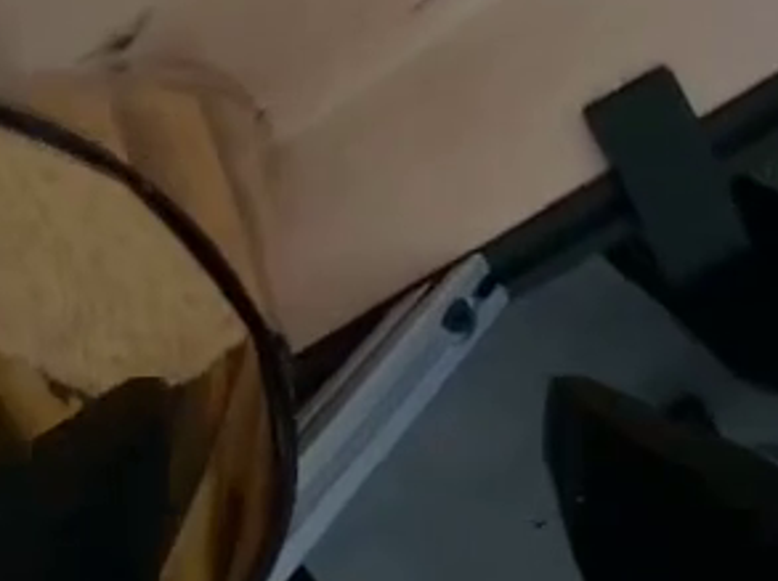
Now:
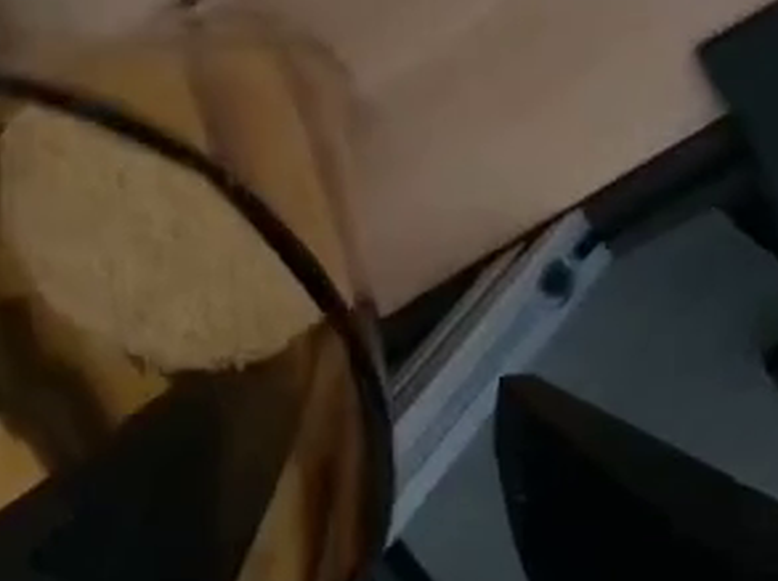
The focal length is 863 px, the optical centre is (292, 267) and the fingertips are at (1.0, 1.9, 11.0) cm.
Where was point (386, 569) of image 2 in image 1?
out of view
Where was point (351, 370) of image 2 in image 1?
[265, 391]
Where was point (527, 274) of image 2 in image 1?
[431, 312]
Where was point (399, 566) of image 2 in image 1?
out of view
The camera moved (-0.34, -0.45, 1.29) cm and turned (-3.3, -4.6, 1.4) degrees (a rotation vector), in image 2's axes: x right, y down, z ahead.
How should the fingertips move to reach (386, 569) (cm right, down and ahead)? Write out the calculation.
Match in image 1: out of view, so can't triangulate
Depth ≈ 28.4 cm
Right of the camera = (x - centre x) × depth / focal length = (386 - 292) × 28.4 / 863 = 3.1 cm
Down from the camera = (y - centre y) × depth / focal length = (569 - 267) × 28.4 / 863 = 9.9 cm
From the fingertips = (right, down, depth) - fingertips = (3.1, 9.9, 28.4) - (1.0, 1.9, 11.0) = (2.1, 8.0, 17.4) cm
Between the fingers? no
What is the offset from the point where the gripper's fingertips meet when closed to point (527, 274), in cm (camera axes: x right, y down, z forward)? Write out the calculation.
Match in image 1: (431, 312)
Lens distortion: small
With the camera's turn undone = (431, 312) rotated by (3.3, 4.6, -1.4) degrees = (503, 258)
Disparity in x = 503 - 527 = -24 px
Pixels from centre = 503 - 292 = 211 px
Depth = (focal length × move right - pixels from centre × move ahead) / disparity = (863 × (-0.34) - 211 × 1.29) / (-24) = (-293.42 - 272.19) / (-24) = -565.61 / (-24) = 23.6 cm
Right of the camera = (x - centre x) × depth / focal length = (527 - 292) × 23.6 / 863 = 6.4 cm
Down from the camera = (y - centre y) × depth / focal length = (274 - 267) × 23.6 / 863 = 0.2 cm
From the fingertips = (right, down, depth) - fingertips = (6.4, 0.2, 23.6) - (1.0, 1.9, 11.0) = (5.4, -1.7, 12.6) cm
Between the fingers? no
